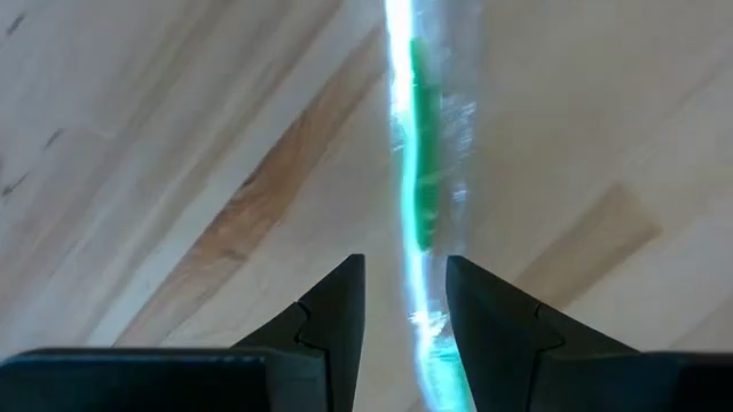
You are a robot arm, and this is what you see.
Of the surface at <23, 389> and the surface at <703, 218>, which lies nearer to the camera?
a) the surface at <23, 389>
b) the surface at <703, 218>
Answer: a)
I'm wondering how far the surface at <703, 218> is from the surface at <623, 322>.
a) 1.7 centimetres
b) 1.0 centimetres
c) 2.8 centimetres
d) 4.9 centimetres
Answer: d)
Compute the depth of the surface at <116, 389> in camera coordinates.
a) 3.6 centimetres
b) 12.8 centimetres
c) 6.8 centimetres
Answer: a)
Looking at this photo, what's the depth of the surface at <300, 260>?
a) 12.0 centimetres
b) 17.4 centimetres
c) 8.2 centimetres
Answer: a)
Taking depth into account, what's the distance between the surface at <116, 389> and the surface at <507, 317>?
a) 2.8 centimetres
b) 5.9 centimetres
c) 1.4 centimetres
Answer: b)
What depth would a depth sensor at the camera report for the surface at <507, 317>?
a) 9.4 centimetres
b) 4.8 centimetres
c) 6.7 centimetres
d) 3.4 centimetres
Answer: c)
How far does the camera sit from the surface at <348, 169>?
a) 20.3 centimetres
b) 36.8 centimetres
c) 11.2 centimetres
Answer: c)
